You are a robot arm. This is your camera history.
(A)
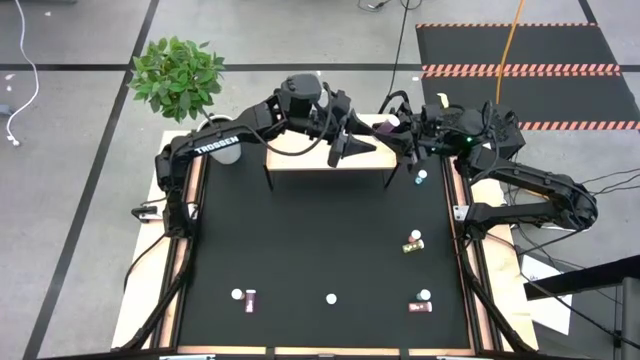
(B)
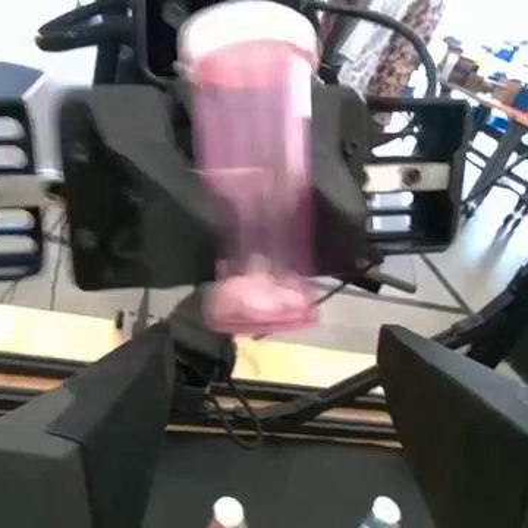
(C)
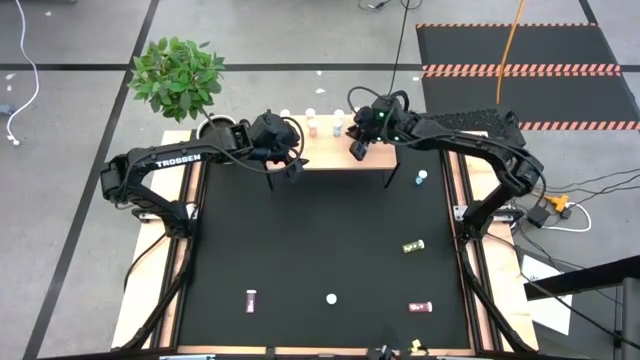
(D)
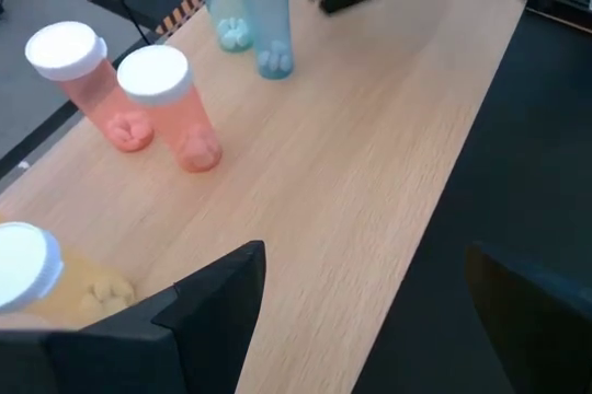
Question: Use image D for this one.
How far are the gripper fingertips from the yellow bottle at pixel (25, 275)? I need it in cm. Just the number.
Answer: 9.9

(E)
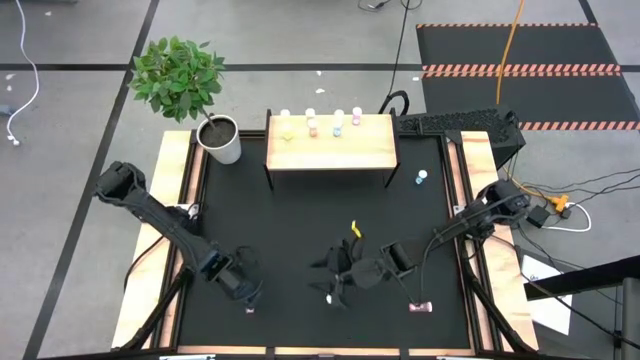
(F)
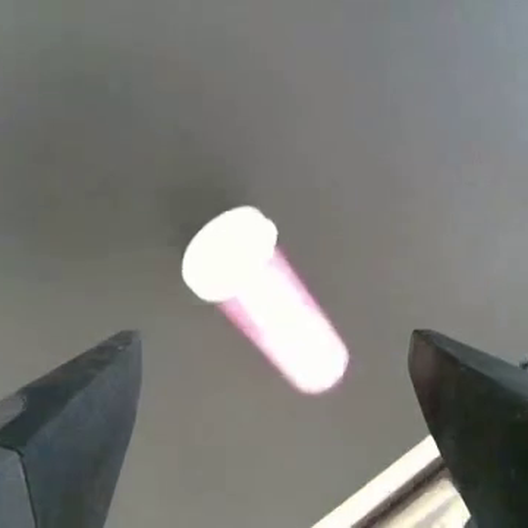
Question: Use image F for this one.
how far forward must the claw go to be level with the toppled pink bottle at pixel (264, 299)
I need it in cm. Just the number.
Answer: 3.7

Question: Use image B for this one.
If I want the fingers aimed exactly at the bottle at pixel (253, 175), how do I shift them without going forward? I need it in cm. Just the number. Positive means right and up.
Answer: [-0.6, +4.1]

